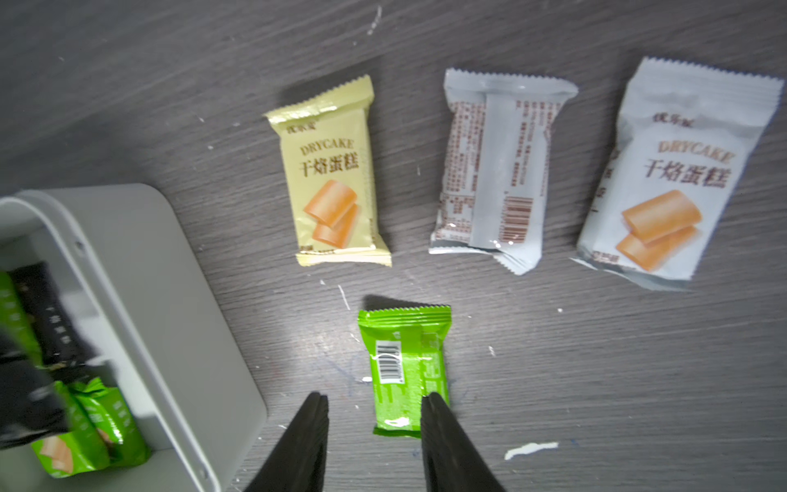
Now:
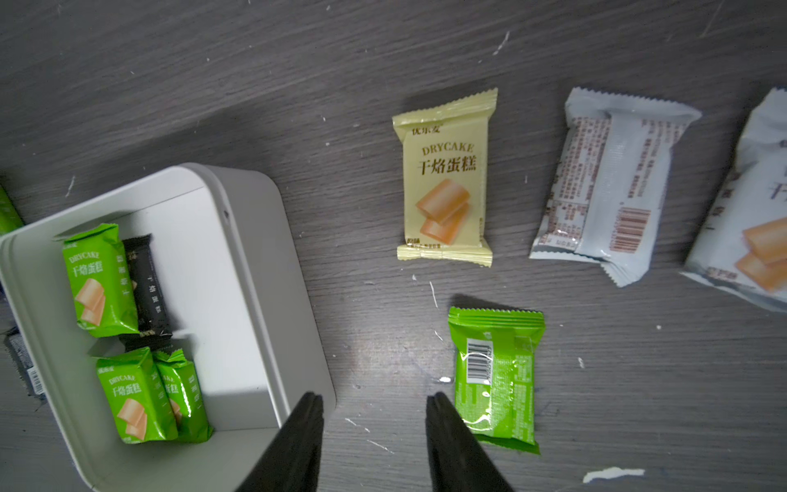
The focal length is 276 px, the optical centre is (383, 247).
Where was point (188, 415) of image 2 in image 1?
[119, 441]
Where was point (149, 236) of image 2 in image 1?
[41, 264]
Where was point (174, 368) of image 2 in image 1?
[92, 398]
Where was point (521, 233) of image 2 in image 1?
[420, 227]
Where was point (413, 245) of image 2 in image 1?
[308, 253]
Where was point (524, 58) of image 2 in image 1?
[400, 36]
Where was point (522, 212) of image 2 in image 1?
[419, 206]
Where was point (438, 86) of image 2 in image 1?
[315, 74]
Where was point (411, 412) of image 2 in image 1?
[340, 413]
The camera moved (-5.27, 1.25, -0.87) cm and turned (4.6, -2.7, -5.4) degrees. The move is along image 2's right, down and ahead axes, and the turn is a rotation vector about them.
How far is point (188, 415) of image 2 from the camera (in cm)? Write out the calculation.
Same point in image 1: (119, 441)
Lens distortion: small, but non-square pixels can throw off triangulation
Depth ~ 22.1 cm
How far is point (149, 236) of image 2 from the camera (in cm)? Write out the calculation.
Same point in image 1: (41, 264)
Lens distortion: small
Without the rotation = (41, 264) rotated by (-4.6, 2.7, 5.4) degrees = (70, 255)
Disparity in x = 70 - 149 = -79 px
Pixels from centre = 70 - 383 = -313 px
Depth = (focal length * move right - pixels from centre * move ahead) / disparity = (276 * (-5.27) - (-313) * (-0.87)) / (-79) = (-1454.52 - 272.31) / (-79) = -1726.83 / (-79) = 21.9 cm
